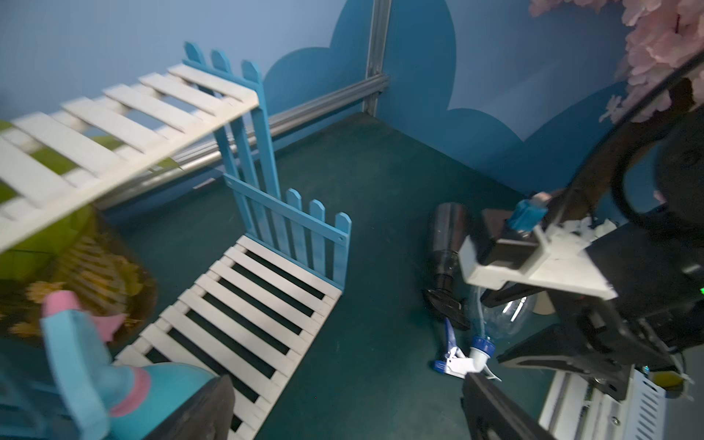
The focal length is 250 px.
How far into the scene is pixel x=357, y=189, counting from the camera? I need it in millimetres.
548 millimetres
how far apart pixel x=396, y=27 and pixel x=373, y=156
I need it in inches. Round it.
12 inches
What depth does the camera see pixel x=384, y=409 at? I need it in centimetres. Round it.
32 centimetres
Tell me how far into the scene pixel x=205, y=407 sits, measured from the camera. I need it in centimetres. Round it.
7 centimetres
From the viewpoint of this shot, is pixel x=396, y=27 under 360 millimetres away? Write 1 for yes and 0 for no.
0
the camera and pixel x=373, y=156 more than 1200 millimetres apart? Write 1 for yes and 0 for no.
0
